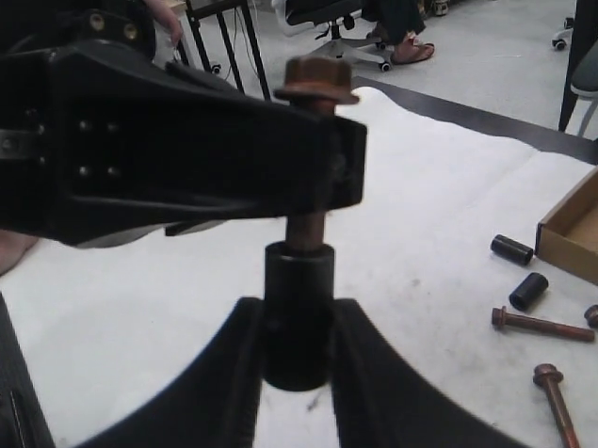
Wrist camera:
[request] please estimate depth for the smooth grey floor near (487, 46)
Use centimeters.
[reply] 268.6
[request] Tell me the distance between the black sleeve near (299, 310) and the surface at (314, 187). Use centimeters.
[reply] 2.9
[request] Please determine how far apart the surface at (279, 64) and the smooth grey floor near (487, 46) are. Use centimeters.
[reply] 128.3
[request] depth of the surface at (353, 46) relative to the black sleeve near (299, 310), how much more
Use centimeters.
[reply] 276.1
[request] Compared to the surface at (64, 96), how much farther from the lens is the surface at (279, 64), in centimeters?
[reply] 292.2
